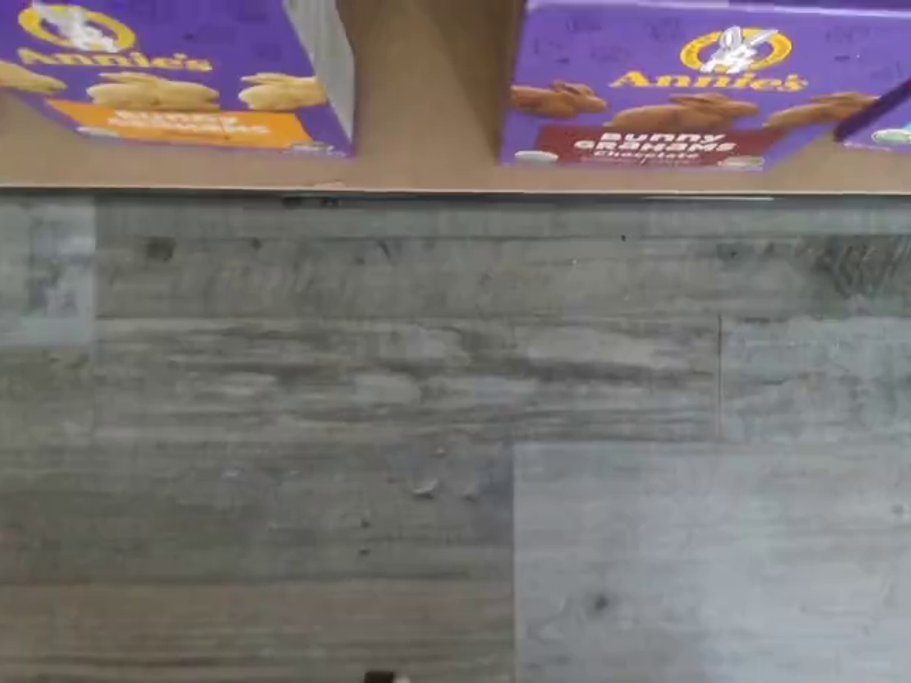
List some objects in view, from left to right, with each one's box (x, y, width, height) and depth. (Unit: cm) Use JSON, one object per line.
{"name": "purple cracker box", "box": [0, 0, 354, 157], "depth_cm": 31.5}
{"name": "brown cardboard box", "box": [0, 0, 911, 195], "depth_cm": 44.6}
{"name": "purple cracker box", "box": [502, 0, 409, 171], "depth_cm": 30.7}

